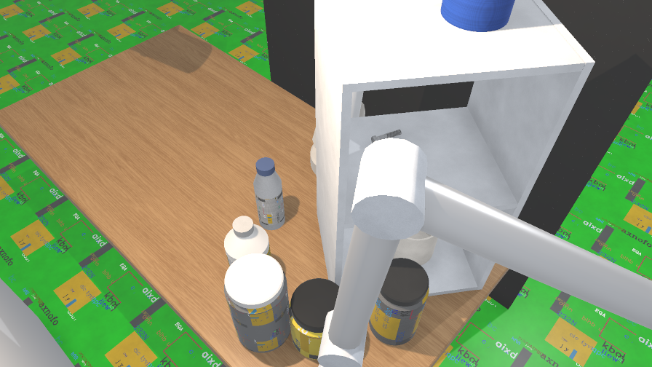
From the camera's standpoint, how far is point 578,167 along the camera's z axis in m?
1.08

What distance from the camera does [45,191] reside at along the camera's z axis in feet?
6.07

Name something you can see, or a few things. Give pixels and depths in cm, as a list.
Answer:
- bolt [386, 135]: 70.3 cm
- jar [311, 314]: 66.1 cm

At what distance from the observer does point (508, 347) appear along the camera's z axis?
4.799ft

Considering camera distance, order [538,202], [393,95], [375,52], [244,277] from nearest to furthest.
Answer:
[375,52] < [244,277] < [538,202] < [393,95]

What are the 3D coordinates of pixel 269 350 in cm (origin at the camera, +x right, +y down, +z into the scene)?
(-8.4, 24.8, 72.5)

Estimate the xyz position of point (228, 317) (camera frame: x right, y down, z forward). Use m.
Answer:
(-0.154, 0.211, 0.769)

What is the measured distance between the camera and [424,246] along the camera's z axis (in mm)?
778

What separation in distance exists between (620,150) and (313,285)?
1.83 meters

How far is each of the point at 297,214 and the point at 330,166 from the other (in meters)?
0.31

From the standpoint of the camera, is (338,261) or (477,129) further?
(477,129)

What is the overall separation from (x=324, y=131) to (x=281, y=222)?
0.29m

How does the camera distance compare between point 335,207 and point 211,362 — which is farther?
point 211,362

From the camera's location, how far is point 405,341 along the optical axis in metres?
0.73

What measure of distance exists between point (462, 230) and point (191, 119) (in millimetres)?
830

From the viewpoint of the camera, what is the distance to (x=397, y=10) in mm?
533

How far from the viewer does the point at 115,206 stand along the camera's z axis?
914mm

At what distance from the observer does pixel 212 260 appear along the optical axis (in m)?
0.84
